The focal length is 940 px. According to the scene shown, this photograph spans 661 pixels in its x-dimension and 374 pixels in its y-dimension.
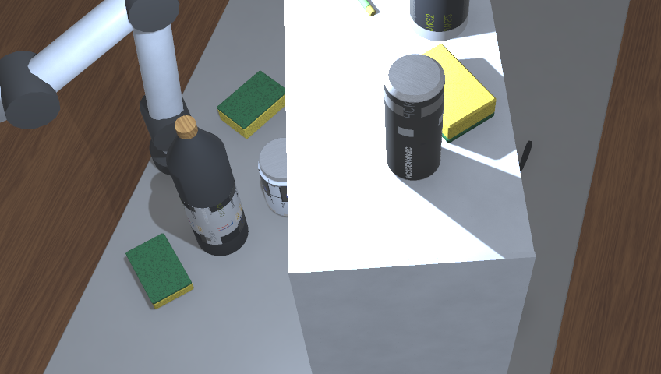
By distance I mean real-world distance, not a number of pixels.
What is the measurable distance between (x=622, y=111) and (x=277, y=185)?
4.263 ft

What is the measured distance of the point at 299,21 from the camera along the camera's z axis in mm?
1031

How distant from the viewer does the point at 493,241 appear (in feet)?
2.860

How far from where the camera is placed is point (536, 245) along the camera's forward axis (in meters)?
1.521

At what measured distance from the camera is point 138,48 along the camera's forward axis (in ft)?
4.613

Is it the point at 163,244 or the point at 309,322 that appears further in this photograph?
the point at 163,244

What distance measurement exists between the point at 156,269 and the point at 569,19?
88.9 cm

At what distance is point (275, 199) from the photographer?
153.6cm

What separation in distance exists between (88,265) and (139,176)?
27.5cm

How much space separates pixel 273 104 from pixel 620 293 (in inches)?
39.98

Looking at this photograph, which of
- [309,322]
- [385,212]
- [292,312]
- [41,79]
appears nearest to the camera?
[385,212]

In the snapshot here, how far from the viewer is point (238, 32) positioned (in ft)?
5.922

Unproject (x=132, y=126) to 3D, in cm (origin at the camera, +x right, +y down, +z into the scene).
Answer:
(-53.4, -16.3, 254.6)

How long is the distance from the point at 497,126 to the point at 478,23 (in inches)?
5.36

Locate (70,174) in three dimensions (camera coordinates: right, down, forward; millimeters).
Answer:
(-683, -32, 2476)

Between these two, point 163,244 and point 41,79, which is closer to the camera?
point 41,79

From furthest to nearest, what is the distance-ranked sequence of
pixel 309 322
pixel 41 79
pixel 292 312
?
pixel 292 312 > pixel 41 79 > pixel 309 322

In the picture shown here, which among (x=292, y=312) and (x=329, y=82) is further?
(x=292, y=312)

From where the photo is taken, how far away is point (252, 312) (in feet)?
4.896

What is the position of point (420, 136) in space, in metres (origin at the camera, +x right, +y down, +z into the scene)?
(0.081, -0.045, 0.845)

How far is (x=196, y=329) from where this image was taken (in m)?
1.484

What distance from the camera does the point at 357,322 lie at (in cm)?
96.9

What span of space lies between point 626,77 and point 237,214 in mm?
1434
